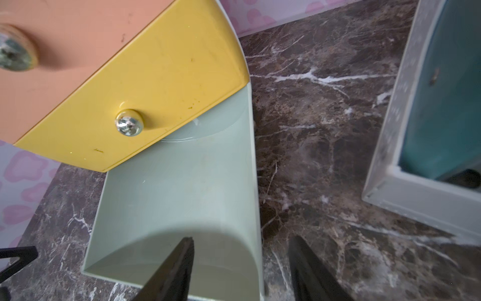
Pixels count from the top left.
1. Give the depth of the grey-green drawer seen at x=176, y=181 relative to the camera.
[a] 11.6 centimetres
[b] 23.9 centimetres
[b]
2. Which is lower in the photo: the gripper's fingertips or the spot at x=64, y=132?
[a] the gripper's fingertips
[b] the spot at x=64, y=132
[a]
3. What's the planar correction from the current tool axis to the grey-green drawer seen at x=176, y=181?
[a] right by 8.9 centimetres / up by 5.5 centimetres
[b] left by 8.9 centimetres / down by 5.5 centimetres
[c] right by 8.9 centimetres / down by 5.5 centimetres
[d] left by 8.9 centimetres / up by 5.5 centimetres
[b]
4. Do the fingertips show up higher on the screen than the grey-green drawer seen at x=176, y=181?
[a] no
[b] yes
[a]
